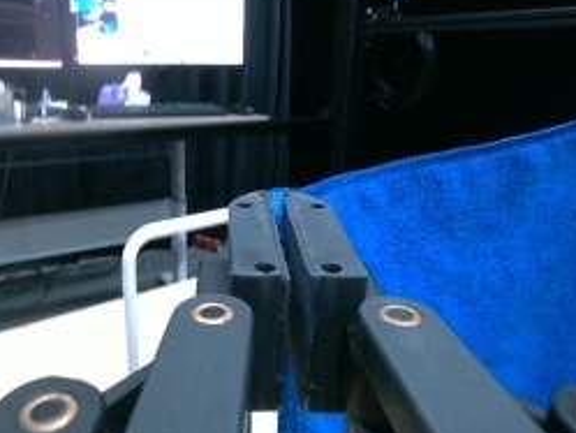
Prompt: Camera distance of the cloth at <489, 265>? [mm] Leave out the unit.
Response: 242

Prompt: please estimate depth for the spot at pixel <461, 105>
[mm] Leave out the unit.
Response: 1458

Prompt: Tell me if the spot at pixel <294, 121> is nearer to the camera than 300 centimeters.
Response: Yes

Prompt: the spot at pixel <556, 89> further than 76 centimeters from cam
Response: Yes

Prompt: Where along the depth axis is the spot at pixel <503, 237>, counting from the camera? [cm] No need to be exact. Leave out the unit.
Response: 24

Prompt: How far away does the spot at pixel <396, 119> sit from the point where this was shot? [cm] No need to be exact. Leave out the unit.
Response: 164

